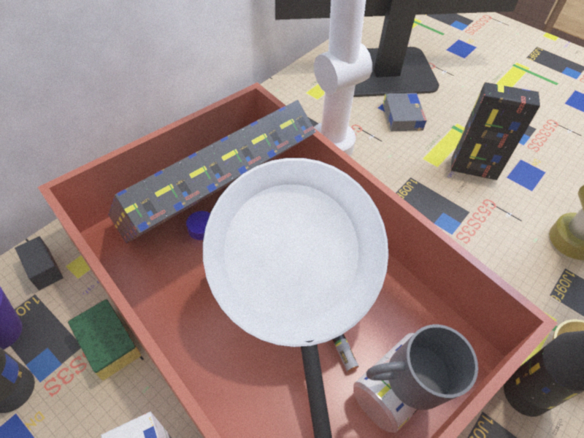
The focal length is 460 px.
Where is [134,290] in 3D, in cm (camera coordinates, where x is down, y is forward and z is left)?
(10.9, 69.5, 23.9)

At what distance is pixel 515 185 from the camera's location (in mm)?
854

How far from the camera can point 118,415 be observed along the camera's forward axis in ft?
1.935

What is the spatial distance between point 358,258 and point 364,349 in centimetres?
13.2

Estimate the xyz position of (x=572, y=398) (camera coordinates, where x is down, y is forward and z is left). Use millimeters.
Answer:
(245, 621, -382)

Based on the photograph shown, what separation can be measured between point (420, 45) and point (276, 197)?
2.362 ft

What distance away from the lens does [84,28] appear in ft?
2.178

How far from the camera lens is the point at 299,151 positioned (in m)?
0.807

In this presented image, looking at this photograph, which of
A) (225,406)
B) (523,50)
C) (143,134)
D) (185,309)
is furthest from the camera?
(523,50)

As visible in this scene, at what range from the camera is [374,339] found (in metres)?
0.660

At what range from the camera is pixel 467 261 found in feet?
2.001

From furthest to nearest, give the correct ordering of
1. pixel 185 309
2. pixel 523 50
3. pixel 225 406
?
pixel 523 50, pixel 185 309, pixel 225 406

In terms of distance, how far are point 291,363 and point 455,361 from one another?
21.9 cm

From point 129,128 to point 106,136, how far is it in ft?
0.158

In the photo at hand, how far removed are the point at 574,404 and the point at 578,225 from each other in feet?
0.906

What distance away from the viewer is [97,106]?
755 mm

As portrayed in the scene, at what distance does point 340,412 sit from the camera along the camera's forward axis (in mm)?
598

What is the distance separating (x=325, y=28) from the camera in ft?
3.782

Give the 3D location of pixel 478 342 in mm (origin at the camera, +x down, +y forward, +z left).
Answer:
(179, 662, -271)

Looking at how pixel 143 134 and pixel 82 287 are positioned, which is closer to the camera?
pixel 82 287

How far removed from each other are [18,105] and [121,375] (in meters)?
0.408

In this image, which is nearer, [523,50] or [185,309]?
[185,309]

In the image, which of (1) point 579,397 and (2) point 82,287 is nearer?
(1) point 579,397
